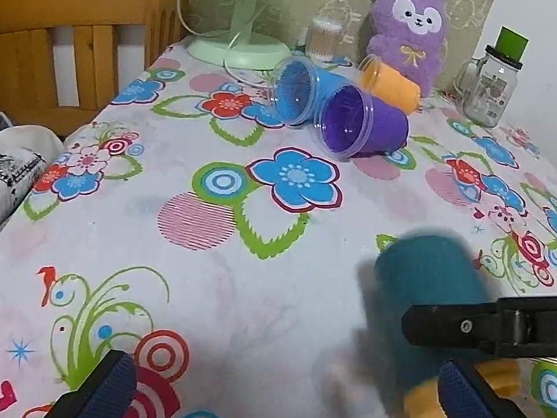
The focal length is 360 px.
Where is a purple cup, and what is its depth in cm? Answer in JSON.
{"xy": [381, 134], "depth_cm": 33.4}
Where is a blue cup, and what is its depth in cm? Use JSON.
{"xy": [303, 86], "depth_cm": 37.7}
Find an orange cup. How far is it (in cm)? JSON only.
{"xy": [381, 80], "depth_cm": 42.4}
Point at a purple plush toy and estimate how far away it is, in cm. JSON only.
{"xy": [407, 16], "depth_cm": 49.2}
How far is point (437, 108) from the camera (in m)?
0.555
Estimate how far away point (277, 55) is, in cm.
52.2
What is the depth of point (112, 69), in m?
0.611
